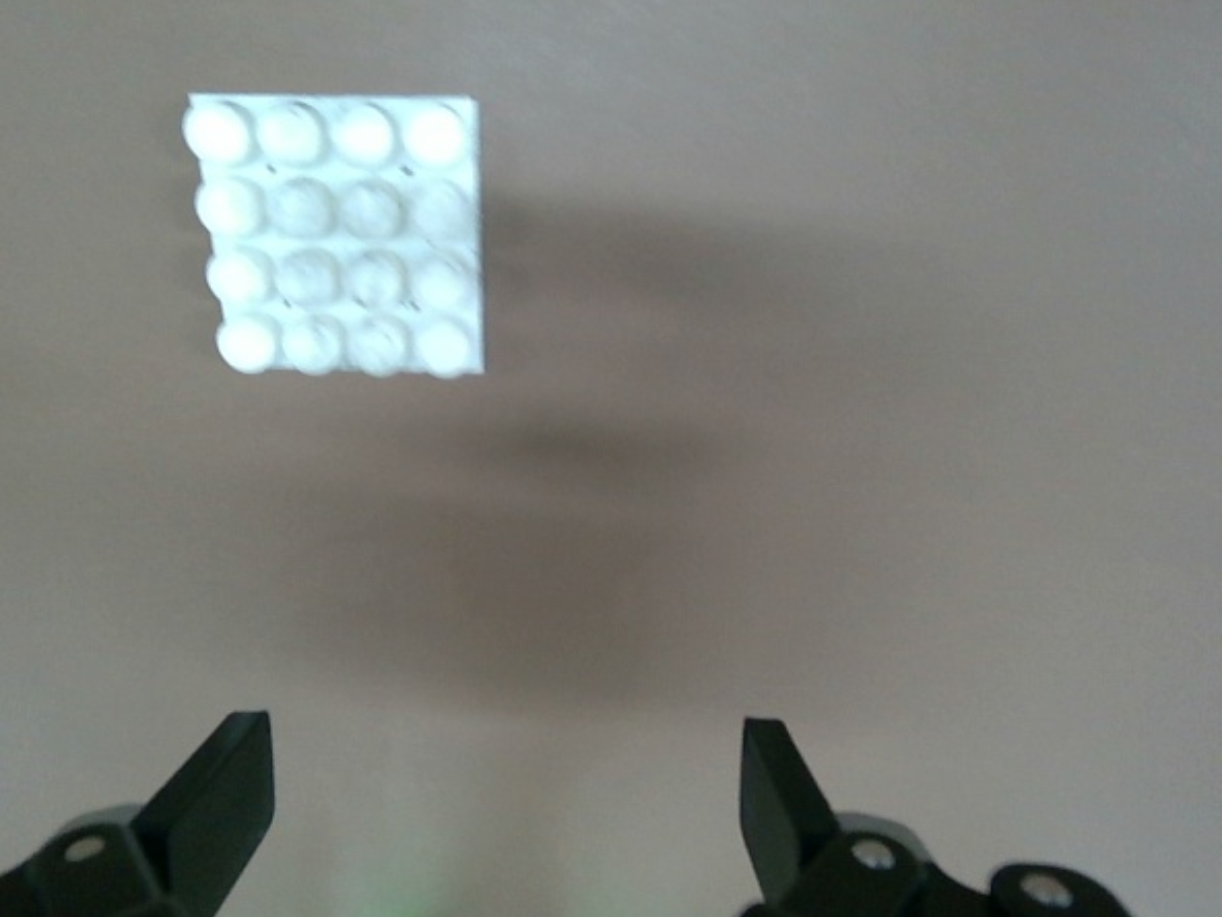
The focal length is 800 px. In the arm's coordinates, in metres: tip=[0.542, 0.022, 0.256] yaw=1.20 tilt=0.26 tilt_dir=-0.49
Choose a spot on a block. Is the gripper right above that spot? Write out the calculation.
Block: pixel (335, 201)
Spot straight below the gripper: (554, 371)
Gap right in the picture: about -0.099 m
Gap up in the picture: about 0.086 m
Picture right, in the arm's axes = (cos(yaw), sin(yaw)) = (cos(1.20), sin(1.20)) = (0.362, 0.932)
Picture up, in the arm's axes = (-sin(yaw), cos(yaw)) = (-0.932, 0.362)
Move = gap right * picture right + gap up * picture up = -0.099 * (0.362, 0.932) + 0.086 * (-0.932, 0.362) = (-0.116, -0.061) m
Goal = tip + move = (0.542, 0.022) + (-0.116, -0.061) = (0.426, -0.039) m
Distance to move = sqrt((-0.116)^2 + (-0.061)^2) = 0.131 m
Lined up (within 0.02 m)? 0.131 >= 0.02, so no
